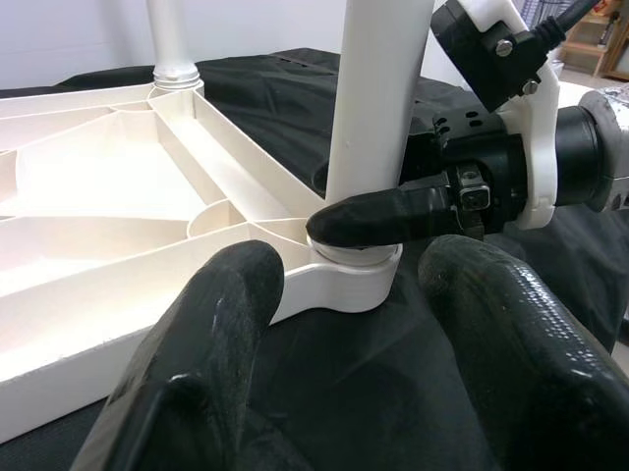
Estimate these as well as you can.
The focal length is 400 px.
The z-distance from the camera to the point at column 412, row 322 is 8.1 inches.
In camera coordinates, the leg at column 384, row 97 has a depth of 6.3 inches.
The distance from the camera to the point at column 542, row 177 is 6.3 inches.
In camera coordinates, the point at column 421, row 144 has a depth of 7.6 inches.
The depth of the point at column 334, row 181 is 7.5 inches.
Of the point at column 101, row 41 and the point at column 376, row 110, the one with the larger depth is the point at column 101, row 41.
